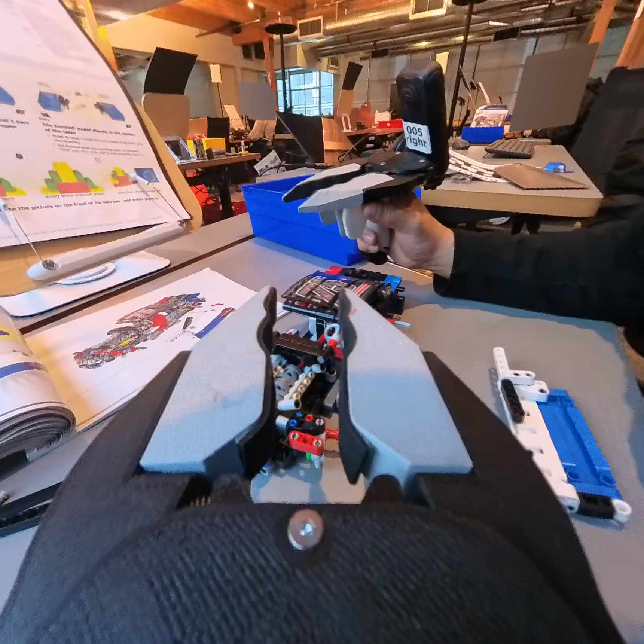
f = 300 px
> Can you tell how far the blue panel seen at <571, 442> is from the camera? Round it.
21 cm
> Can you tell how far the car model seen at <311, 383> is from the camera? Round it.
24 cm
> Can you tell how far the table seen at <455, 333> is from the camera? Round it.
34 cm
